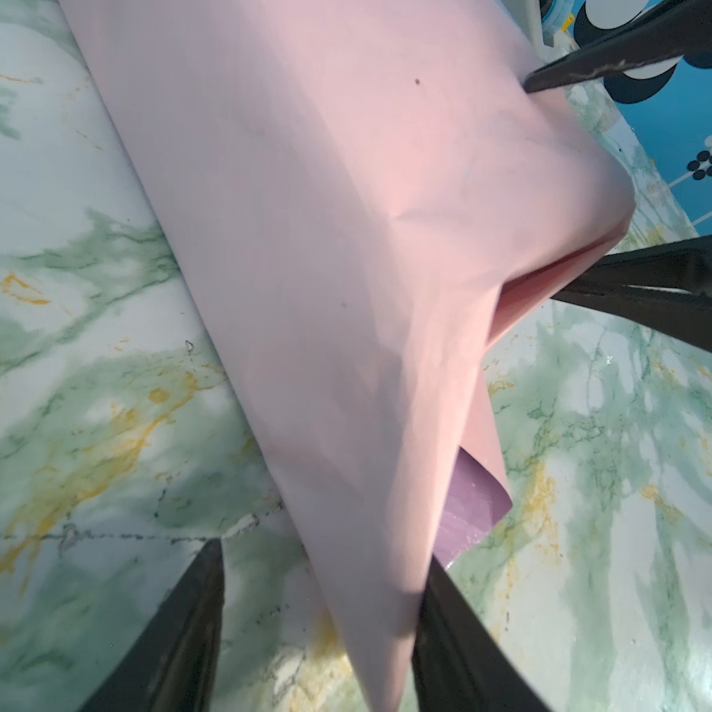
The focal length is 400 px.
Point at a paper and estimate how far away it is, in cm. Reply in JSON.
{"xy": [365, 184], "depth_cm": 7.4}
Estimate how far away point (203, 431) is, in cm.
12.0
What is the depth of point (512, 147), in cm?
10.3
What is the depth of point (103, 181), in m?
0.133
